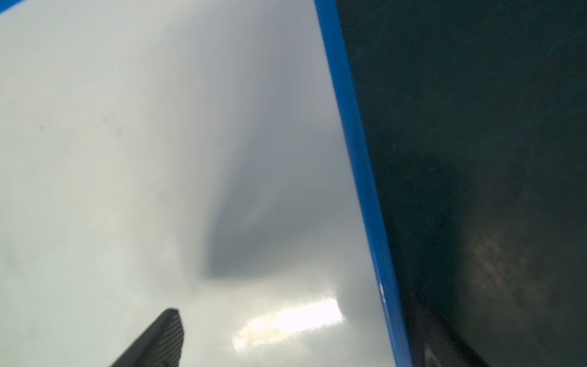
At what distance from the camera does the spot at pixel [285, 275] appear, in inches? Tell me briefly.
The camera is separated from the spot at pixel [285, 275] by 4.4 inches.
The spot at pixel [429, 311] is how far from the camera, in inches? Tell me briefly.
From the viewpoint of this photo, the spot at pixel [429, 311] is 3.6 inches away.
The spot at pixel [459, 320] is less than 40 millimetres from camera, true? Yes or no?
No.
